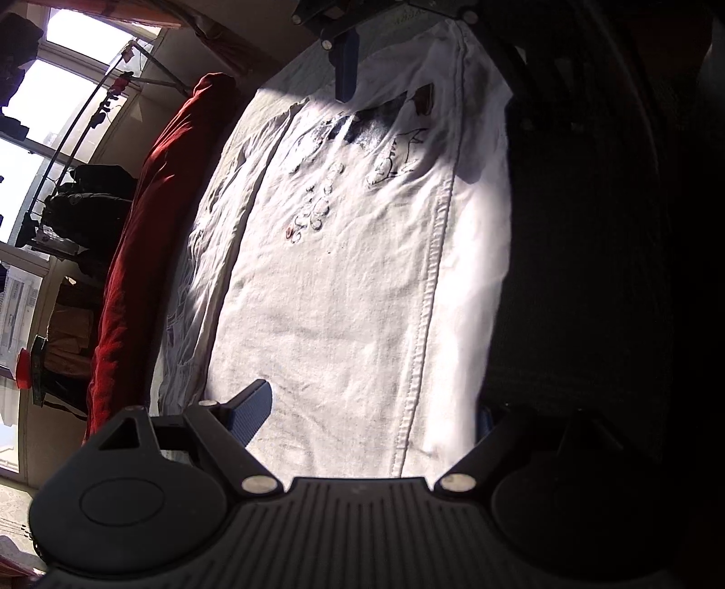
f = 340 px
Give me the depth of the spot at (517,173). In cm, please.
About 15.1 centimeters.
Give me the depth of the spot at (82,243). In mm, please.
The camera is 1373 millimeters from the spot at (82,243).
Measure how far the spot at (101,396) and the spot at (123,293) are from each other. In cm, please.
Close to 23.4 centimeters.
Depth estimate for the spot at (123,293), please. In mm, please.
About 598 millimeters.
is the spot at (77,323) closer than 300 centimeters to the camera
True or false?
true
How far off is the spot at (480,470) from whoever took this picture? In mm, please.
64 millimeters or so.
